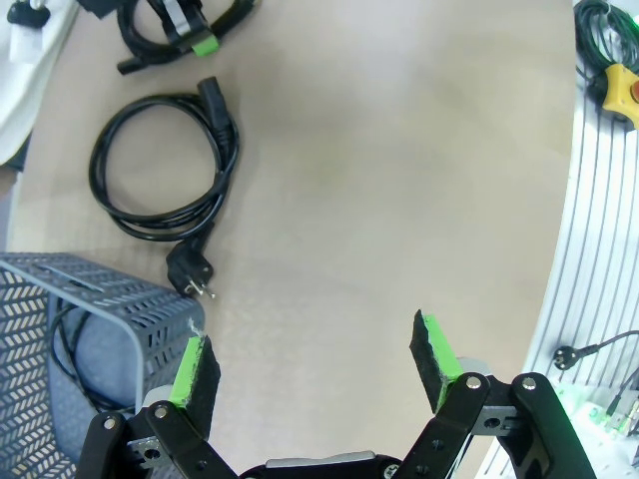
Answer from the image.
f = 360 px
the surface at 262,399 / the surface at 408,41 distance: 36 centimeters
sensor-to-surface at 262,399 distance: 32 centimeters
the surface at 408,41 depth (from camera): 29 centimeters
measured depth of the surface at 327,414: 32 centimeters
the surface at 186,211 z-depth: 30 centimeters
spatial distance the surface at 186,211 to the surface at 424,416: 29 centimeters
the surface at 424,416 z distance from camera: 31 centimeters
